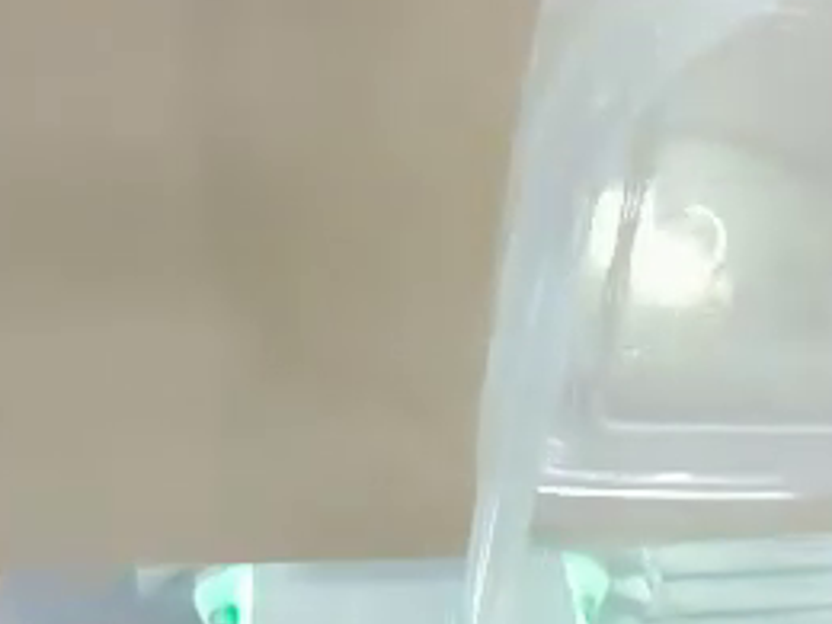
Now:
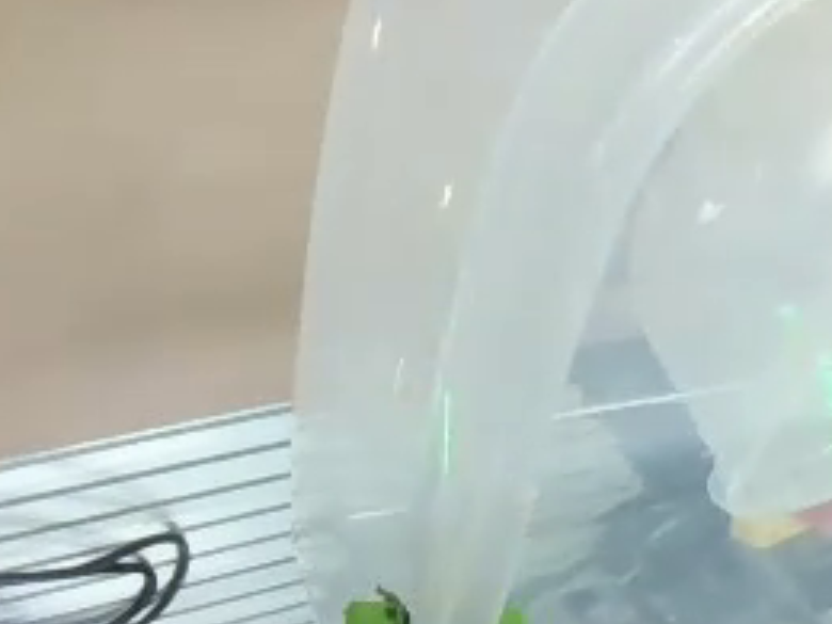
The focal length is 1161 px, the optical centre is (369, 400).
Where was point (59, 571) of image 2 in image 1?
out of view
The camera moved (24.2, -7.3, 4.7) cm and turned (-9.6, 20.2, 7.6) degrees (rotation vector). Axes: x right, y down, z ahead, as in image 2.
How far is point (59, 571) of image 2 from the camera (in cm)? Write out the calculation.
Match in image 1: out of view, so can't triangulate
Estimated depth ≈ 64.4 cm
